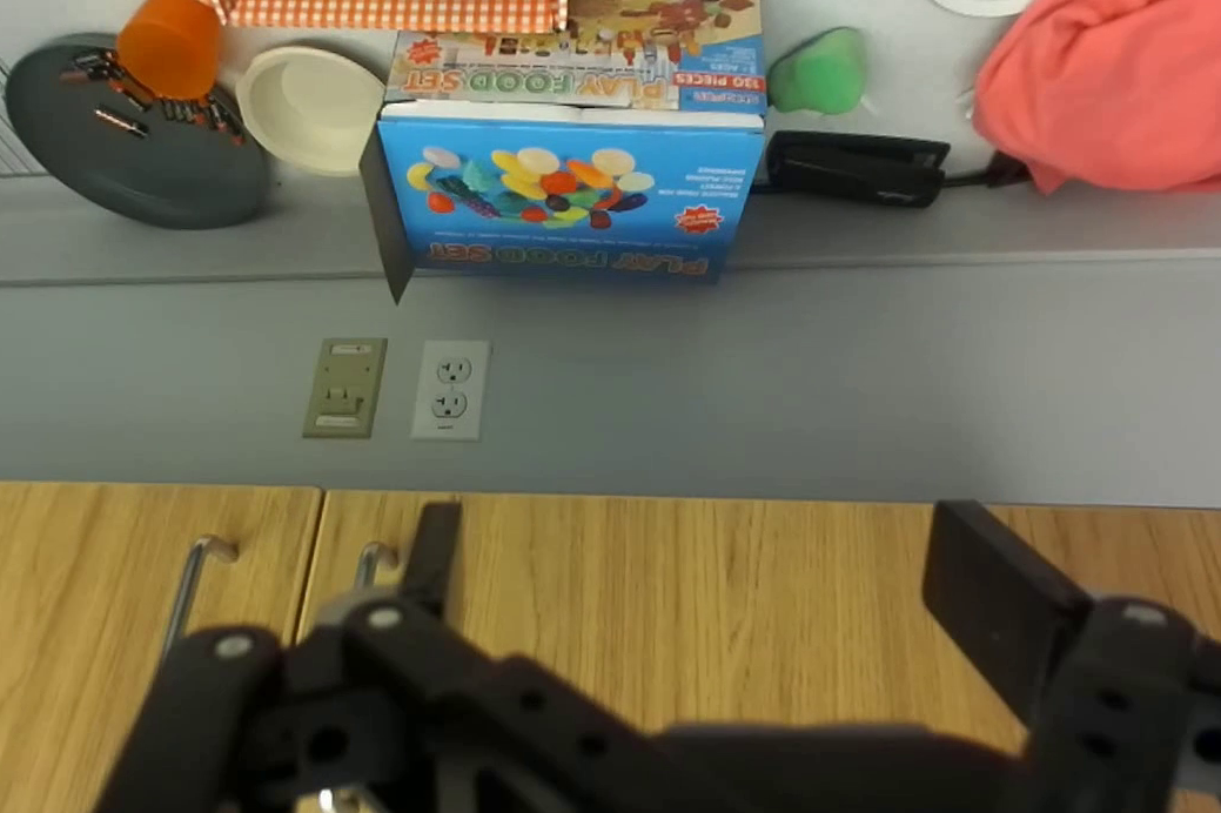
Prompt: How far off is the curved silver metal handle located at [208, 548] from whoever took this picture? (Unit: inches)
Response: Around 15 inches.

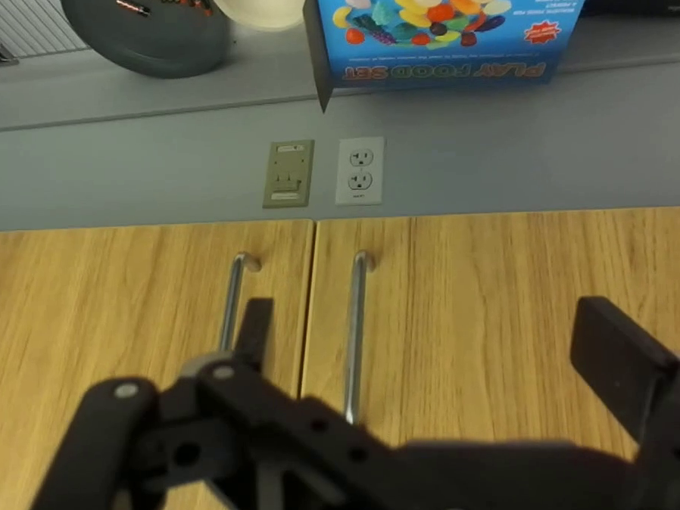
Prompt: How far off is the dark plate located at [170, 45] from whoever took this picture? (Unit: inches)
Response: Around 36 inches.

